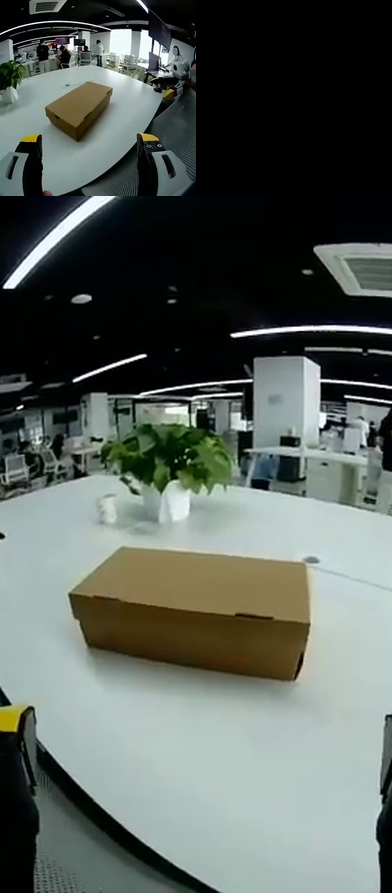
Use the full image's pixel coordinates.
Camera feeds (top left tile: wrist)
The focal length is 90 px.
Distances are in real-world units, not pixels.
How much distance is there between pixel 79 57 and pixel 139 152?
136.50 inches

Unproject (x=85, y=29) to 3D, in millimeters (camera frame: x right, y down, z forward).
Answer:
(-878, -5449, 5270)

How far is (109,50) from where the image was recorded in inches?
210.15

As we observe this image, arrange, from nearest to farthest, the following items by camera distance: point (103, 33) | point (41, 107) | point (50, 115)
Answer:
point (50, 115) < point (41, 107) < point (103, 33)

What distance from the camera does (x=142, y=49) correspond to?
3936 mm

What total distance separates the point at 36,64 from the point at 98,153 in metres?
3.256

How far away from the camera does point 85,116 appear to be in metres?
0.259

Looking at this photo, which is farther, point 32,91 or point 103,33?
point 103,33

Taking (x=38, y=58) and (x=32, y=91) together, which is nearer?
(x=32, y=91)

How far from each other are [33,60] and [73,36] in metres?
5.336

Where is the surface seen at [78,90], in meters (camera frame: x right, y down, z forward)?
(-0.092, -0.035, 0.393)

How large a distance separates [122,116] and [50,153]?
13.70 inches

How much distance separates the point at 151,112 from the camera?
1.406 ft

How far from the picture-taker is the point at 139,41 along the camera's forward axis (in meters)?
3.810

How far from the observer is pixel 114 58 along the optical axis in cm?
446.4

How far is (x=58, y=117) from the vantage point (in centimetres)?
24.9

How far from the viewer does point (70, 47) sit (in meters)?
4.056
